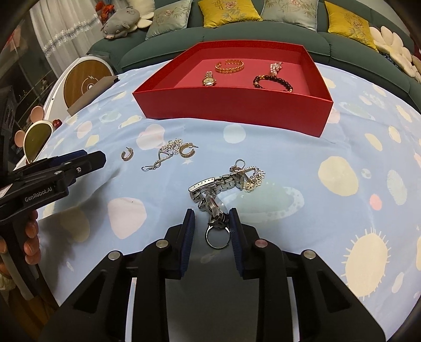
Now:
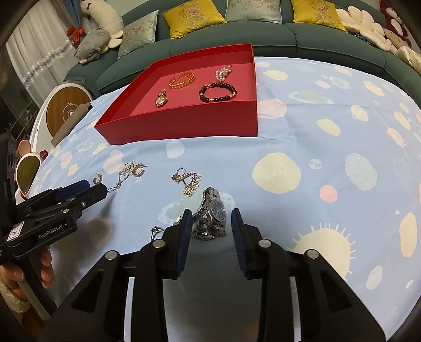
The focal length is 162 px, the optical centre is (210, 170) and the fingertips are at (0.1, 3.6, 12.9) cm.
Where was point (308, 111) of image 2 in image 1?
[357, 123]
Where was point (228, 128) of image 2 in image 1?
[292, 123]
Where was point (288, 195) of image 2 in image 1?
[349, 199]
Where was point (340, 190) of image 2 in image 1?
[383, 201]
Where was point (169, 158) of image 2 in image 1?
[227, 143]
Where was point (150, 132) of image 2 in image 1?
[201, 111]
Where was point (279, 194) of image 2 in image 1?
[343, 196]
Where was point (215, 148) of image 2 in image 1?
[279, 140]
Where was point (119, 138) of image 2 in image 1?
[159, 112]
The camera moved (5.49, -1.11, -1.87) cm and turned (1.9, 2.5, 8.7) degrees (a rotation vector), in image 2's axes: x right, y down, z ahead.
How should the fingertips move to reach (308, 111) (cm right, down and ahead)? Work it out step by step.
Match in image 1: (357, 123)
Lens distortion: too large to triangulate
Estimated depth ~ 17.6 cm
Right of the camera ~ 13.0 cm
Down from the camera ~ -7.9 cm
From the fingertips = (right, down, depth) - fingertips = (13.0, -7.9, 17.6) - (0.1, 3.6, 12.9) = (12.9, -11.5, 4.7) cm
Between the fingers? no
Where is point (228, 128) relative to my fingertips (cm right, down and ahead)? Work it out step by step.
Match in image 1: (292, 123)
Lens distortion: too large to triangulate
Estimated depth ~ 16.8 cm
Right of the camera = (x - centre x) * depth / focal length = (228 - 210) * 16.8 / 162 = 1.9 cm
Down from the camera = (y - centre y) * depth / focal length = (128 - 170) * 16.8 / 162 = -4.4 cm
From the fingertips = (right, down, depth) - fingertips = (1.9, -4.4, 16.8) - (0.1, 3.6, 12.9) = (1.8, -8.0, 3.9) cm
Between the fingers? no
